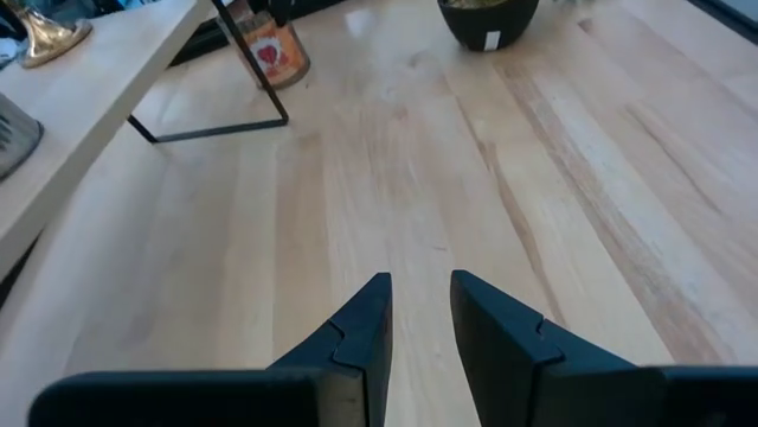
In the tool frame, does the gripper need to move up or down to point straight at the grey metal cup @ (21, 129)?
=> Up.
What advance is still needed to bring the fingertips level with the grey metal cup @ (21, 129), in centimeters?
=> Approx. 12.7 cm.
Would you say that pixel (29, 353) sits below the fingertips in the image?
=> Yes.
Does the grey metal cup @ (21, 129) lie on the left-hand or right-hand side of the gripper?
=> Left.
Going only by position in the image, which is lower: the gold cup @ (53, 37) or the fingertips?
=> The fingertips.
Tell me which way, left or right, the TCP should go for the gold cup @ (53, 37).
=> Left.
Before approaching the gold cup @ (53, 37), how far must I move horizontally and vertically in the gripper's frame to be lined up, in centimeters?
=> Left by 28.7 cm and up by 8.9 cm.
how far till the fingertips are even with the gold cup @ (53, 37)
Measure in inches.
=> Approx. 10.0 in.
